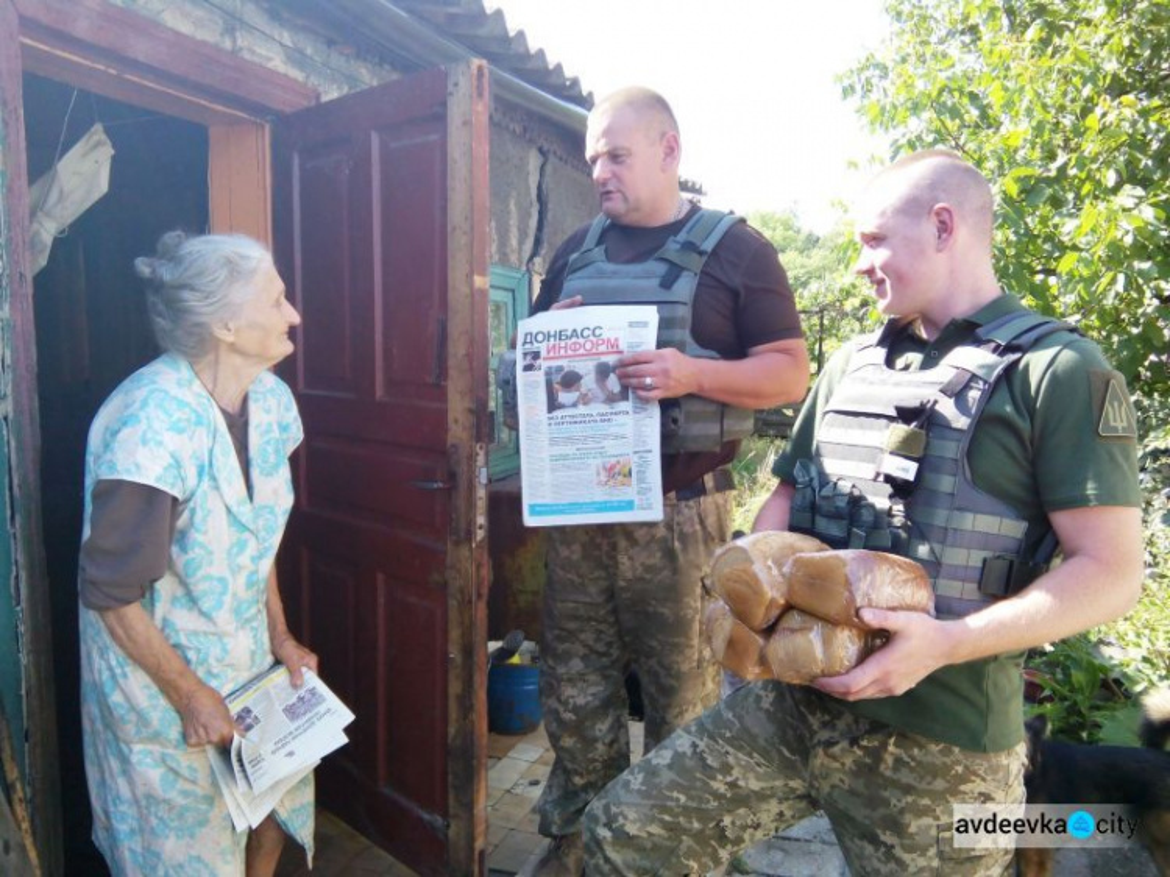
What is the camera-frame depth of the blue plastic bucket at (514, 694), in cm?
385.4
